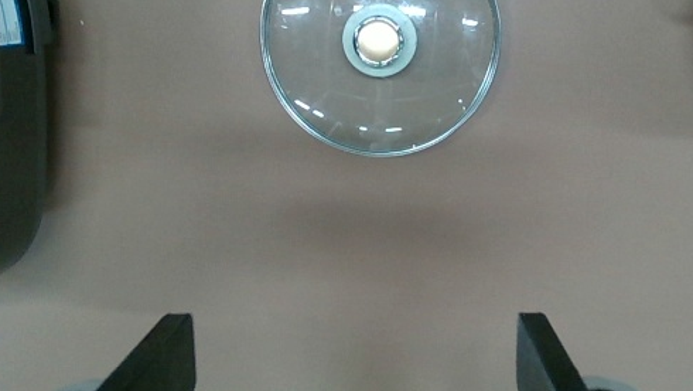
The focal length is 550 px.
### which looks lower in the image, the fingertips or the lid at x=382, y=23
The fingertips

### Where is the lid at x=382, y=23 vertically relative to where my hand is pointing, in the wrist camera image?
11.9 cm up

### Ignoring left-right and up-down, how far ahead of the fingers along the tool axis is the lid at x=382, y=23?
Approximately 35.5 cm

